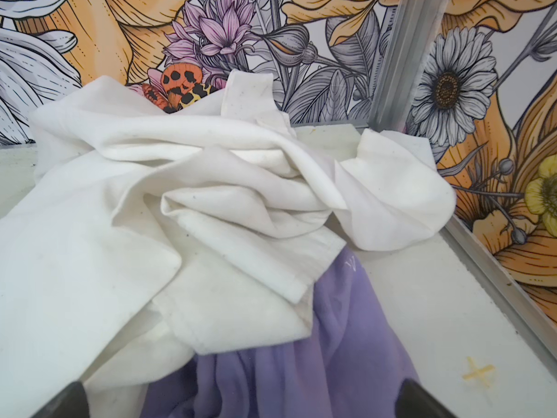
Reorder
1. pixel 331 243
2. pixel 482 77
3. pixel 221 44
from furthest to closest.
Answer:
pixel 221 44, pixel 482 77, pixel 331 243

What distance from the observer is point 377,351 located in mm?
174

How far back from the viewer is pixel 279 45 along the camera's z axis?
40.8cm

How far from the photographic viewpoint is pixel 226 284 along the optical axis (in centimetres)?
12.0

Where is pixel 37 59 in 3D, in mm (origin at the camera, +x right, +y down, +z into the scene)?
(-287, -166, 342)

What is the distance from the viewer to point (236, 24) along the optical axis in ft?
1.244

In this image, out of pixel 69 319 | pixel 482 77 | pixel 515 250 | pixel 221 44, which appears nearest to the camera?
pixel 69 319

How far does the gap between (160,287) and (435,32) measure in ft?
1.433

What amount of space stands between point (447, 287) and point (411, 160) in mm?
127

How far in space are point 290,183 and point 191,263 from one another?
0.215 feet

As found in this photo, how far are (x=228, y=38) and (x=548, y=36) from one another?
0.306 metres

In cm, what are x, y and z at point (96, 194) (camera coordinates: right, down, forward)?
(-8.5, -0.6, 13.4)

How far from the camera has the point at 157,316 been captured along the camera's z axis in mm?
110

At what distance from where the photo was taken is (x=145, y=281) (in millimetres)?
112

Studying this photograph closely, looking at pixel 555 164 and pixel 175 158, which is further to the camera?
pixel 555 164

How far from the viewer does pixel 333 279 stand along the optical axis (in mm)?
189

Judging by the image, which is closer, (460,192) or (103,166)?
(103,166)

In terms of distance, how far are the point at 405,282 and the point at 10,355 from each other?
250 mm

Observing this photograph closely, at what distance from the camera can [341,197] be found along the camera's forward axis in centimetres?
16.2

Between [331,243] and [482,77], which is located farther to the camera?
[482,77]

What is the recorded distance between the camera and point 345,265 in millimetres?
199

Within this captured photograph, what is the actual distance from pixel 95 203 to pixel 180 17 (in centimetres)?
30.9

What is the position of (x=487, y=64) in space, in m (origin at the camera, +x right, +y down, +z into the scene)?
(0.206, -0.135, 0.347)
